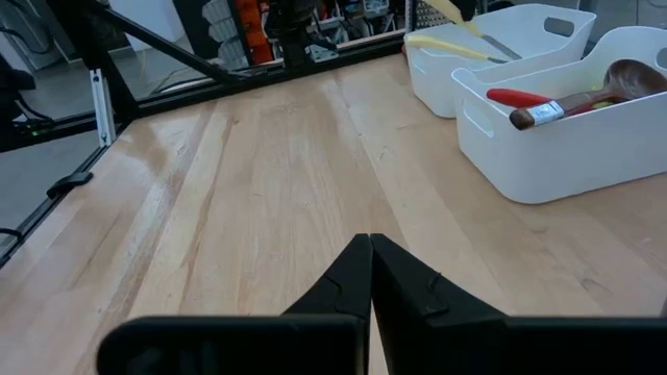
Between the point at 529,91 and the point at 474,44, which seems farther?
the point at 474,44

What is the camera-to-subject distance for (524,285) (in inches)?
8.84

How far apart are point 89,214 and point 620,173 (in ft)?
1.84

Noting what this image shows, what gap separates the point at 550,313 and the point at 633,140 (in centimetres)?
14.9

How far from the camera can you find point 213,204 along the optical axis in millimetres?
378

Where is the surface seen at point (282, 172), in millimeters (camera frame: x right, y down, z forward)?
(-62, -21, 403)

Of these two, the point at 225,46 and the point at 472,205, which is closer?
the point at 472,205

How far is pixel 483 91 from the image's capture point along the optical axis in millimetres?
335

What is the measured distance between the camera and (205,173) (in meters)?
0.44

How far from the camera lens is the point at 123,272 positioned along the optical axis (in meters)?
0.32

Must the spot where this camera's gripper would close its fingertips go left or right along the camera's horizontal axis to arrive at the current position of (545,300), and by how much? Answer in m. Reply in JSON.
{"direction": "right", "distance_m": 0.125}

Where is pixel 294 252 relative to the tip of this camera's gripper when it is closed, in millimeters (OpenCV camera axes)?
(-46, 36, 184)

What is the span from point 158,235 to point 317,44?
0.51 meters

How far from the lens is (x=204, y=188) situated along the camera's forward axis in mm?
411

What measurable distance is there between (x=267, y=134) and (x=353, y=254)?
436 mm

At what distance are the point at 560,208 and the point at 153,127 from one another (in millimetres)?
645

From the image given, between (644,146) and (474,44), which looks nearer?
(644,146)

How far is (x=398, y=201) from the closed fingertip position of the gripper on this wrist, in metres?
0.22

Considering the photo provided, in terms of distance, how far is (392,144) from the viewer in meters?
0.40

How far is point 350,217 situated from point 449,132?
0.574 feet

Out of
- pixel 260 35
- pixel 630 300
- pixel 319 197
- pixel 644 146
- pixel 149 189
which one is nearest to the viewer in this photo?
pixel 630 300

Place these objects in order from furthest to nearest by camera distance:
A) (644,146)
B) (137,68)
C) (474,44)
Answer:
(137,68) → (474,44) → (644,146)

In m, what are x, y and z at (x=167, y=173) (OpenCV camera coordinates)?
(-0.233, -0.023, 0.465)

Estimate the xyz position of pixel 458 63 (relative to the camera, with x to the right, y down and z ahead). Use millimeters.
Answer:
(136, -141, 369)

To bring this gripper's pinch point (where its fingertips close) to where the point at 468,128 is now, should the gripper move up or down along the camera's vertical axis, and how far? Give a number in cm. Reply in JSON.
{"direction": "up", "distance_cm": 7.7}

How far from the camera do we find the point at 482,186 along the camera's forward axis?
31.1 centimetres

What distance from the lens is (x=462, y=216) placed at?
288 mm
